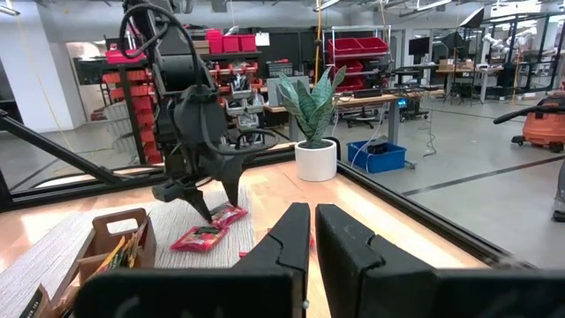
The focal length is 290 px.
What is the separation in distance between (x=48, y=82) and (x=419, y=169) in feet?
18.30

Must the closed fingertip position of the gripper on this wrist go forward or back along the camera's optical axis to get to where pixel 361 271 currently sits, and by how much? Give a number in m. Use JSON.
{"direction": "back", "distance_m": 0.049}

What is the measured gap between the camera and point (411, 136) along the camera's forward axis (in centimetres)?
422.7

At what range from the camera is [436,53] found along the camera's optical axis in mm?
5212

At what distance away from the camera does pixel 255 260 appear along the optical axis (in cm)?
6.2

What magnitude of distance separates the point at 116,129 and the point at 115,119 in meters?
0.11

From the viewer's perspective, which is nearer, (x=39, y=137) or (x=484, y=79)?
(x=39, y=137)

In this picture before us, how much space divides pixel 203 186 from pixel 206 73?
0.980ft

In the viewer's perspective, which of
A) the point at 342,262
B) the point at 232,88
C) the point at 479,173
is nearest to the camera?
the point at 342,262

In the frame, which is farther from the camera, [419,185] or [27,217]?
[419,185]

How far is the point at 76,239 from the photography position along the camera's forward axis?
1.552 ft

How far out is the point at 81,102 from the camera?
4923 mm

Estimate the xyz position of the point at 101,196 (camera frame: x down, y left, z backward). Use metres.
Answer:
(0.084, 0.419, -0.647)

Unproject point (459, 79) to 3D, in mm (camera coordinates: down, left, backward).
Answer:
(-1524, -3284, -5347)

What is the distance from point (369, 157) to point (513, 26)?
158.97 inches

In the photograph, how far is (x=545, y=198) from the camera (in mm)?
2282

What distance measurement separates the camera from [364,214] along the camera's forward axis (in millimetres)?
499

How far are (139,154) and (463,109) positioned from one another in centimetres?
540.2

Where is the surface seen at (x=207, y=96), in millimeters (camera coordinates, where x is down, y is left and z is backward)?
(-85, 104, -384)

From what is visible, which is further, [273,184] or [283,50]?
[283,50]

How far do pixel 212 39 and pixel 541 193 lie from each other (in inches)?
121.71

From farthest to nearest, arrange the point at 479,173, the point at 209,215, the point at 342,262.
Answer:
the point at 479,173, the point at 209,215, the point at 342,262

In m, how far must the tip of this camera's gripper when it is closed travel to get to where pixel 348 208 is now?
0.43

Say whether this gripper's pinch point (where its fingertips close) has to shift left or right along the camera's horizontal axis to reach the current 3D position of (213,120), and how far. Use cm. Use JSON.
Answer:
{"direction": "left", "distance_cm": 10.8}

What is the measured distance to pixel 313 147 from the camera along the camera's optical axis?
66.1cm

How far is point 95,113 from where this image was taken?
4.92m

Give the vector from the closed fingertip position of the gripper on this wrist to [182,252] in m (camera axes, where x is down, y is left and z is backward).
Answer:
(0.118, 0.163, -0.312)
